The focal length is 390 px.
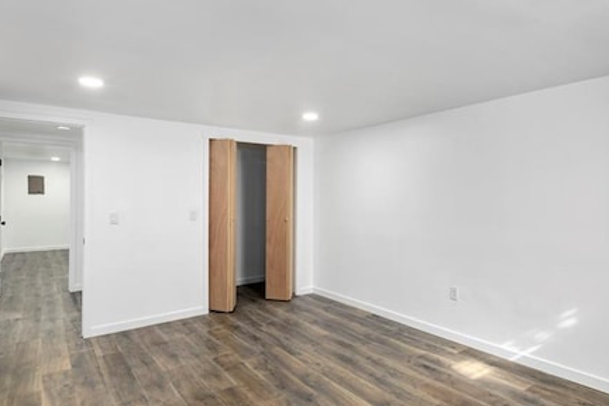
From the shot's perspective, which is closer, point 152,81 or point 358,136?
point 152,81

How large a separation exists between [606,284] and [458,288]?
120 cm

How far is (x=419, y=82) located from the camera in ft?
9.59

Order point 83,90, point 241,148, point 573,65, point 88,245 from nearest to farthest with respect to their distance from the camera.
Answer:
point 573,65 < point 83,90 < point 88,245 < point 241,148

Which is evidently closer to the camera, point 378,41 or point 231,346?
point 378,41

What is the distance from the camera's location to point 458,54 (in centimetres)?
237

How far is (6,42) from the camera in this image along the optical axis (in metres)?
2.25

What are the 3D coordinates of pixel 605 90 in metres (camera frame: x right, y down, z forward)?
(2.12, -0.78, 2.77)

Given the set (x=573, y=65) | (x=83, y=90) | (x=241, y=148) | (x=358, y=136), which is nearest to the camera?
(x=573, y=65)

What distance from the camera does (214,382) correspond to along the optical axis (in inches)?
112

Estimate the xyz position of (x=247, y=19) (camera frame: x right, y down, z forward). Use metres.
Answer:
(-0.27, -0.87, 1.92)

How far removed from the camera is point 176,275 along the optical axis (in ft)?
14.5

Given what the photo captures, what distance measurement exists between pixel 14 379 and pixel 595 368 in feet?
14.1

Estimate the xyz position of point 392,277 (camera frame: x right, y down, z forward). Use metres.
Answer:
(1.01, 0.85, 4.38)

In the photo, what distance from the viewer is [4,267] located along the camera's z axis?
7592 mm

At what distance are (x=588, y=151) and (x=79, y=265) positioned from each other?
627 centimetres

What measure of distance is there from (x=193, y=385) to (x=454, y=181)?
2.90 meters

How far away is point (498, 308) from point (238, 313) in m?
2.83

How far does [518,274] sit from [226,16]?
2.95 meters

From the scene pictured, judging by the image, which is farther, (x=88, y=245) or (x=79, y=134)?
(x=79, y=134)

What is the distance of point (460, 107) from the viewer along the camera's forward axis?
12.1 ft

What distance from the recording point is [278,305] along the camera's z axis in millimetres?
4995

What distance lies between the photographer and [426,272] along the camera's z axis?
400 centimetres
